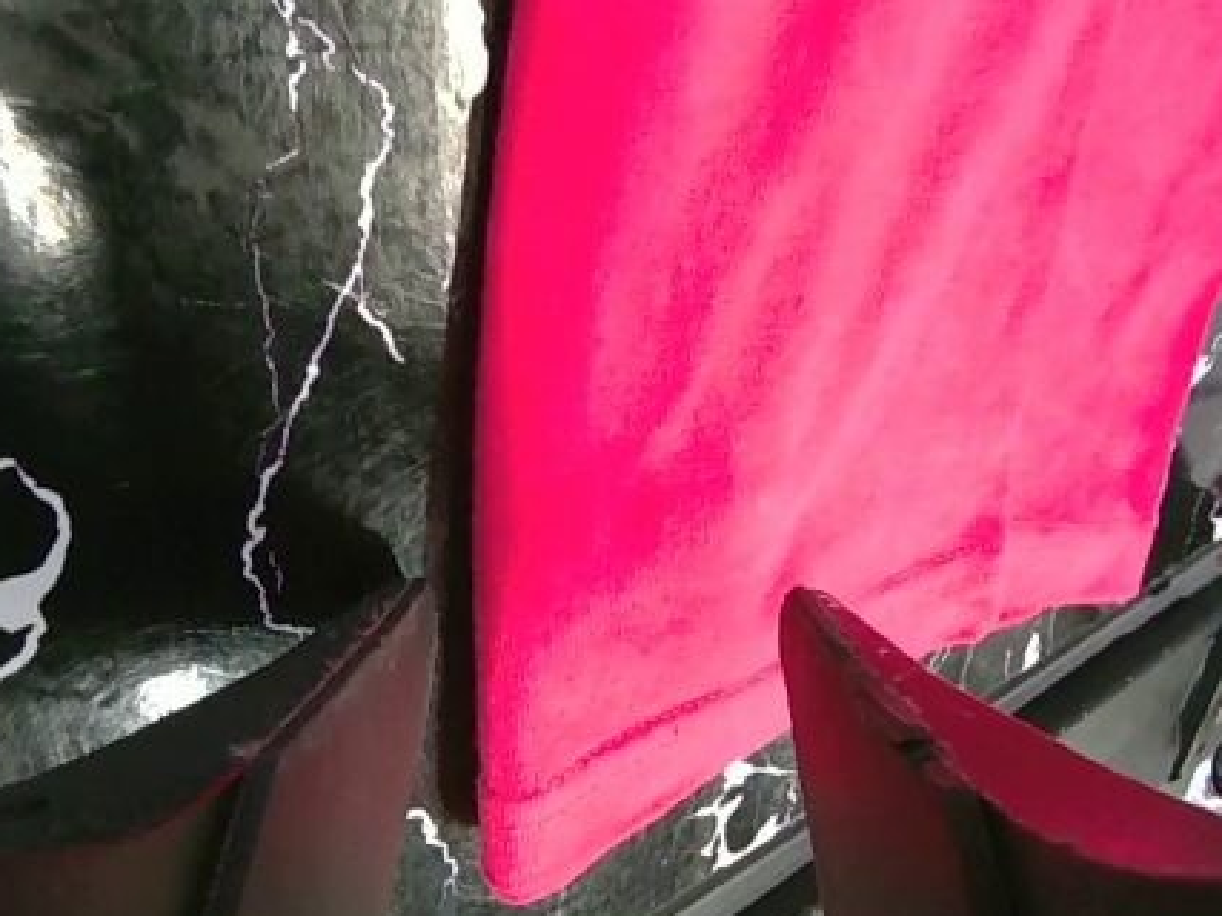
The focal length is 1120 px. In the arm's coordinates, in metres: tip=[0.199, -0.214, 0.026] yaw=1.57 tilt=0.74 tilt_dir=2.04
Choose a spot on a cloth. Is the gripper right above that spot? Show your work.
Cloth: at (917, 72)
Going straight down, the gripper lands at: (562, 577)
Error right in the picture ≈ 0.063 m
Error up in the picture ≈ 0.060 m
Picture right, in the arm's axes = (cos(yaw), sin(yaw)) = (cos(1.57), sin(1.57)) = (0.001, 1.000)
Picture up, in the arm's axes = (-sin(yaw), cos(yaw)) = (-1.000, 0.001)
Move = error right × picture right + error up × picture up = 0.063 × (0.001, 1.000) + 0.060 × (-1.000, 0.001) = (-0.060, 0.063) m
Target = tip + move = (0.199, -0.214) + (-0.060, 0.063) = (0.139, -0.151) m
Length of the move = √((-0.060)² + 0.063²) = 0.087 m
Lined up (within 0.02 m)? 0.087 ≥ 0.02, so no
